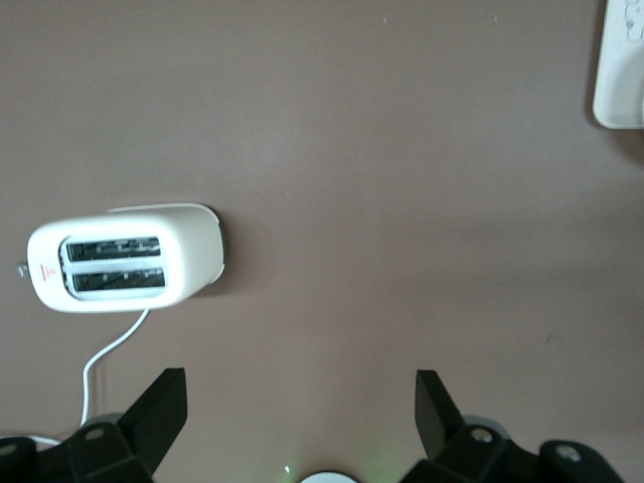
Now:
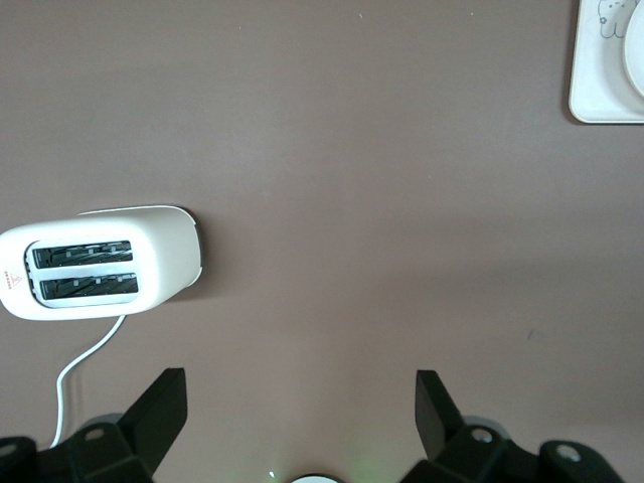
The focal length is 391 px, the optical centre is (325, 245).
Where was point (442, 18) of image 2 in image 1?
[465, 23]
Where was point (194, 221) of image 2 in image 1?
[218, 220]
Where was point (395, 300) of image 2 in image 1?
[413, 301]
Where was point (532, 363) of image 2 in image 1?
[550, 368]
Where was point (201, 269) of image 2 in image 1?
[224, 266]
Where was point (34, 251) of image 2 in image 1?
[68, 245]
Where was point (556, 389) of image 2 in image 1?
[574, 395]
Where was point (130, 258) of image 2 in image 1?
[158, 253]
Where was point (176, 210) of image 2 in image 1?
[201, 209]
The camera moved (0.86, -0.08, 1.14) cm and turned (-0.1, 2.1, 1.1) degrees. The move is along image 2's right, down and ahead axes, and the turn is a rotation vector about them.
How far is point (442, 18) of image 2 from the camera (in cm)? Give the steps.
Match in image 1: (465, 23)
Lens distortion: small
Without the rotation = (465, 23) rotated by (0.1, -2.1, -1.1) degrees = (445, 22)
Parallax in y = 22 - 18 = 4 px, too small to triangulate
Depth by eye ~ 57.4 cm
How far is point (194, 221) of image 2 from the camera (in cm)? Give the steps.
Match in image 1: (218, 220)
Lens distortion: small
Without the rotation = (218, 220) rotated by (0.1, -2.1, -1.1) degrees = (202, 221)
Parallax in x = 202 - 194 = 8 px, too small to triangulate
Depth by eye ~ 62.5 cm
